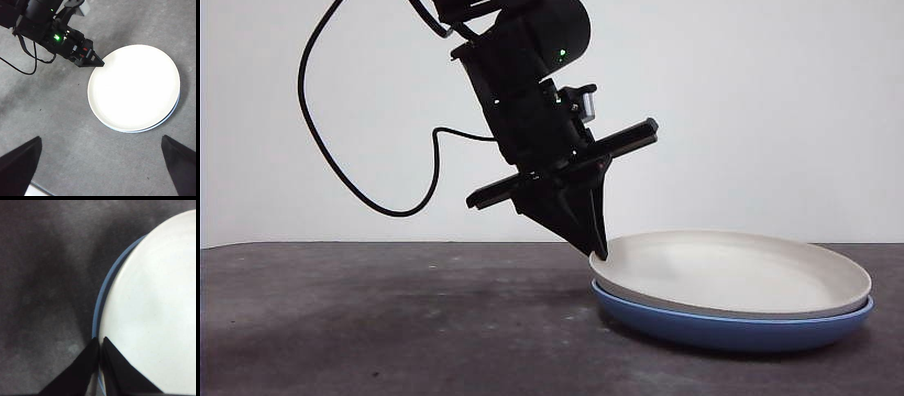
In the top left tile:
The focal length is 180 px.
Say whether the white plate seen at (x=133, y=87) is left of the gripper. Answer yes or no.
No.

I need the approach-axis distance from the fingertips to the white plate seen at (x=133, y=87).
About 308 mm.

